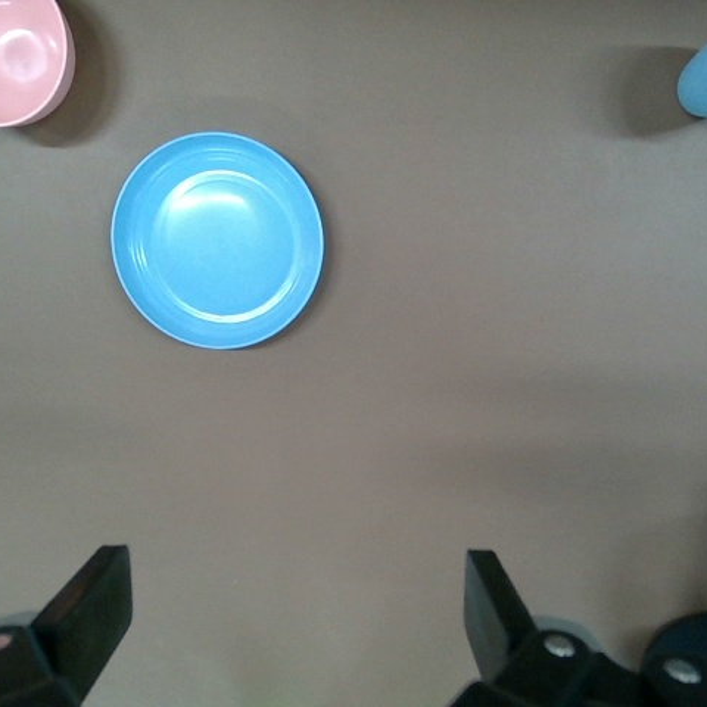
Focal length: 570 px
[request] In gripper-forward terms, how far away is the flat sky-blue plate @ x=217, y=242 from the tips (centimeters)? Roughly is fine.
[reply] Around 40cm.
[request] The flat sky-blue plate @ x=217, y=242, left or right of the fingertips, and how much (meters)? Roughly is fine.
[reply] Left by 0.10m.
